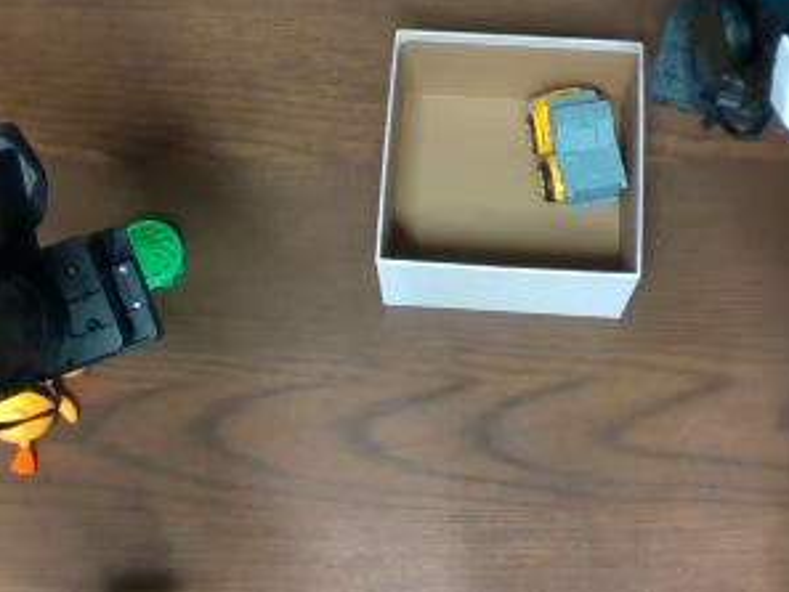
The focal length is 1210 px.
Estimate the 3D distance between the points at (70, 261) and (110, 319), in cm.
3.7
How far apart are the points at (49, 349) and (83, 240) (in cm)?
6.0
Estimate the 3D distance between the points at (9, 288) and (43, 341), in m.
0.036
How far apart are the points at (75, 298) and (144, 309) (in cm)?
3.7
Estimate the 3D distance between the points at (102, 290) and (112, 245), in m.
0.035
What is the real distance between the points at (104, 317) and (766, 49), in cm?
36.2
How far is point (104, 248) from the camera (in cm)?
65.9
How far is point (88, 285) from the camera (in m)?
0.633
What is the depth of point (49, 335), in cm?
60.4
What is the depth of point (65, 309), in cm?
62.9
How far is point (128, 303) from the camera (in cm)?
65.2
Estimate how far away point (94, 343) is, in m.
0.633
